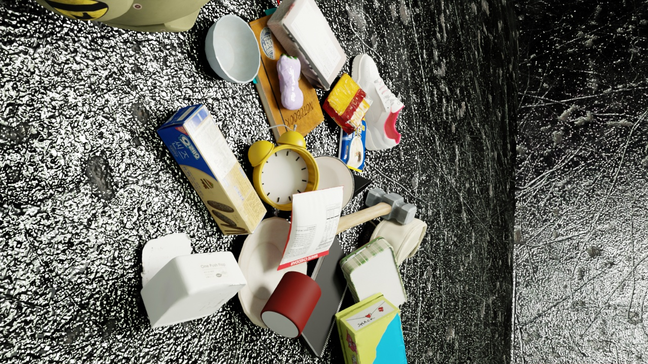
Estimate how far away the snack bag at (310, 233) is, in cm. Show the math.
Opposite edges: (342, 187), (277, 269)
Real span ≈ 18.6 cm
Apparent span = √((342 − 277)² + (269 − 187)²) = 105 px
Focal length ≈ 460 px
Depth = focal length × real span / apparent span = 460 × 18.6 / 105 = 81.5 cm
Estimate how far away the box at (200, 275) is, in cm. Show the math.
Opposite edges: (142, 281), (246, 281)
Real span ≈ 14.1 cm
Apparent span = 246 − 142 = 104 px
Depth = focal length × real span / apparent span = 460 × 14.1 / 104 = 62.4 cm
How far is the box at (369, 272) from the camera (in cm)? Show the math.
Opposite edges: (376, 237), (396, 306)
Real span ≈ 15.9 cm
Apparent span = √((396 − 376)² + (306 − 237)²) = 72 px
Depth = focal length × real span / apparent span = 460 × 15.9 / 72 = 101.6 cm
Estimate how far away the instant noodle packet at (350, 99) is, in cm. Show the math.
Opposite edges: (332, 89), (362, 119)
Real span ≈ 9.6 cm
Apparent span = √((362 − 332)² + (119 − 89)²) = 42 px
Depth = focal length × real span / apparent span = 460 × 9.6 / 42 = 105.1 cm
